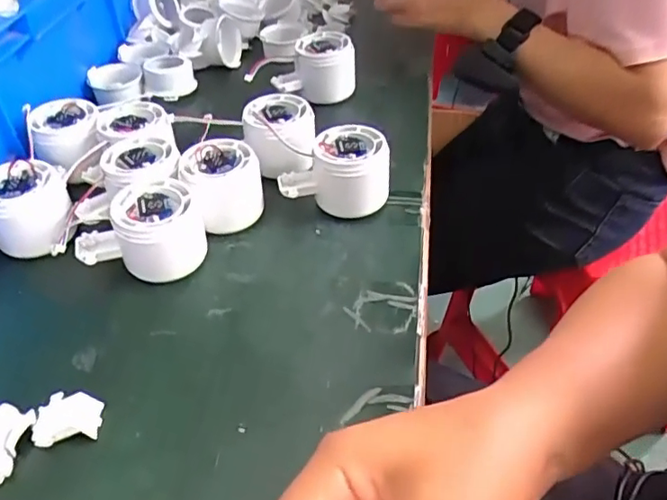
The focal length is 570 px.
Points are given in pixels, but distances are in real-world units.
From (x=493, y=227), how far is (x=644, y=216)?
212 mm

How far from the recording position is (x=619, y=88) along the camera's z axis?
53.5cm

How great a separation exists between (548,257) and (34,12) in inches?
26.24

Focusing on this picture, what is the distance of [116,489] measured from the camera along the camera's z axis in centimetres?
29.0

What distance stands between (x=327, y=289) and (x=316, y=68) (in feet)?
0.836

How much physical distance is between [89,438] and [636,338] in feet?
0.978

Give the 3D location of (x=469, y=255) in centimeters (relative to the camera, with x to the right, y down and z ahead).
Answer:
(18.9, 0.8, 78.9)

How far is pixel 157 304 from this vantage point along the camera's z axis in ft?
1.258

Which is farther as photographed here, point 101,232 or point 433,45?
point 433,45

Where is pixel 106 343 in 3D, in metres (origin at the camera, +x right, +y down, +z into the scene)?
(-0.147, 0.061, 0.367)

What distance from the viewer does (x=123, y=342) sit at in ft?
1.198

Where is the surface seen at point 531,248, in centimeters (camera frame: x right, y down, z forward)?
(27.3, -0.2, 78.4)

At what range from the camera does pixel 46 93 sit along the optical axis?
60.1cm

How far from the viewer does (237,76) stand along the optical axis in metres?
0.644

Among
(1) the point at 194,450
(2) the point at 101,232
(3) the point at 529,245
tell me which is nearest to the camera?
(1) the point at 194,450

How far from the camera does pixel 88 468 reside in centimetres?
29.9

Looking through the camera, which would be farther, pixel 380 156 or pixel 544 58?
pixel 544 58

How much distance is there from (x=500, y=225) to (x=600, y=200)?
0.128m

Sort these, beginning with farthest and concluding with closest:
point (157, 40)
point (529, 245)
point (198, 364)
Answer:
1. point (529, 245)
2. point (157, 40)
3. point (198, 364)

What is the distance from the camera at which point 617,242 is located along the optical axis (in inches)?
31.34

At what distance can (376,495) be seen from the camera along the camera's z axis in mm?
204

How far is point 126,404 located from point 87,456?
1.34 inches

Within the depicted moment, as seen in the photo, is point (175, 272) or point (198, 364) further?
point (175, 272)
